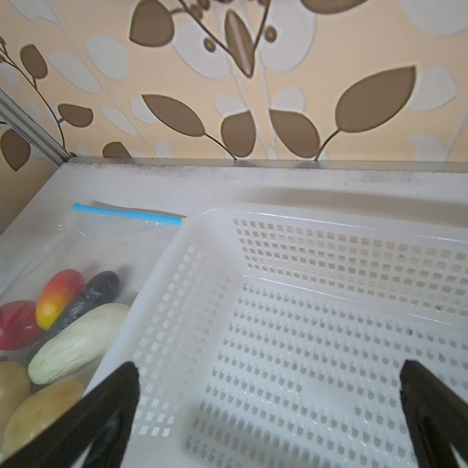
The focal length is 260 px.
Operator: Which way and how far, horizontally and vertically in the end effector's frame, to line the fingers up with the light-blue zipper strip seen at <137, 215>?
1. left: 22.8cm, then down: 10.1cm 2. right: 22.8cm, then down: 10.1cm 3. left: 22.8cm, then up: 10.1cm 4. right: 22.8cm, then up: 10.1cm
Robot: 1. left: 22.8cm, then down: 10.1cm
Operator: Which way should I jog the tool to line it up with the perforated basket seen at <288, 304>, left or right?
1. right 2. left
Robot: 1. right
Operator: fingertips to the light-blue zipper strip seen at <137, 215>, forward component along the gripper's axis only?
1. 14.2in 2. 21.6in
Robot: 1. 14.2in
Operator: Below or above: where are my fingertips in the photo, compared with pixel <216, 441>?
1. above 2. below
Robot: 1. above
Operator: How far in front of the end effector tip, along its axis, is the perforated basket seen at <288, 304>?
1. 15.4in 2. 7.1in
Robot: 2. 7.1in
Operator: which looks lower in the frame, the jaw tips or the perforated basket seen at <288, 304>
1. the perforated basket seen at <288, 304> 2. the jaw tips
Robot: 2. the jaw tips
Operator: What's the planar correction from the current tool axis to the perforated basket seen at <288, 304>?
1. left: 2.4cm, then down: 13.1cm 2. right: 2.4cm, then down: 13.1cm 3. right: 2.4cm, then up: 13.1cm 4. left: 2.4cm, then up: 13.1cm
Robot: 2. right: 2.4cm, then down: 13.1cm
